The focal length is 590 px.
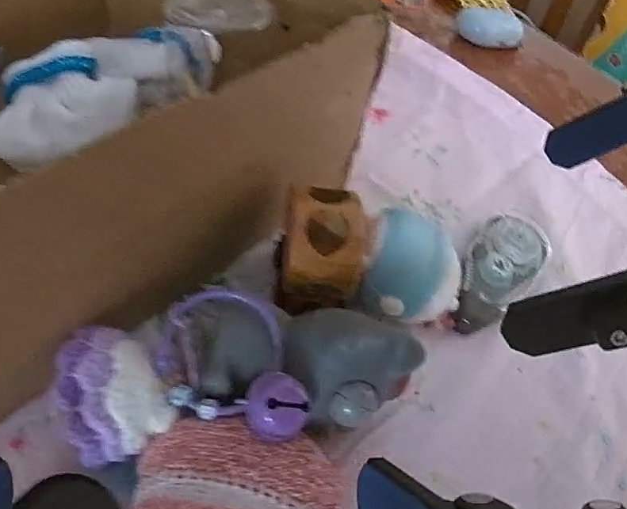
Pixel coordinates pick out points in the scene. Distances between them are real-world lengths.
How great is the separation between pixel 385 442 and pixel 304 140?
123 mm

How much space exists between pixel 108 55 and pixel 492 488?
279mm

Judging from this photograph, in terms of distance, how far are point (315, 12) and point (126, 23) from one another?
0.165 m

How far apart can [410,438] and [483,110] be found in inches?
9.75

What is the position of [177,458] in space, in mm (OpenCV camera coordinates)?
(-41, 64, 174)

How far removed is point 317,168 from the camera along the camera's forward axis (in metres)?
0.265

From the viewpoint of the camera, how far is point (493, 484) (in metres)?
0.217

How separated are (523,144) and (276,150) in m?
0.213

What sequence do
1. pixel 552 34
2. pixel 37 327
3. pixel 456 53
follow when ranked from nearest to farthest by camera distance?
pixel 37 327 → pixel 456 53 → pixel 552 34

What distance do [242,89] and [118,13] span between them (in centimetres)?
23.3

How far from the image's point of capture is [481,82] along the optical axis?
1.348ft

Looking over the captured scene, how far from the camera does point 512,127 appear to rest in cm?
37.9

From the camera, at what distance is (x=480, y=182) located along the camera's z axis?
33.5cm

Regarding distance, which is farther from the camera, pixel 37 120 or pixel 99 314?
pixel 37 120

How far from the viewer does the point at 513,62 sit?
0.455 m

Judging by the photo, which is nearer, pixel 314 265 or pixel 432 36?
pixel 314 265

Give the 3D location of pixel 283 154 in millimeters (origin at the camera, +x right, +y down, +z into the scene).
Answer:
(-11, -40, 232)

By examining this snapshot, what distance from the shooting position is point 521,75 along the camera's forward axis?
441mm

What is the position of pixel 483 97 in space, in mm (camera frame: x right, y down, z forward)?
(123, -111, 397)

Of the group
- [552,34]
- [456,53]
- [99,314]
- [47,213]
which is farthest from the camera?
[552,34]

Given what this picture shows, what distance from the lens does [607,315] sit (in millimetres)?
136

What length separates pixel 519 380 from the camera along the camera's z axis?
251 millimetres

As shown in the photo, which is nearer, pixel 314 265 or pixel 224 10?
pixel 314 265
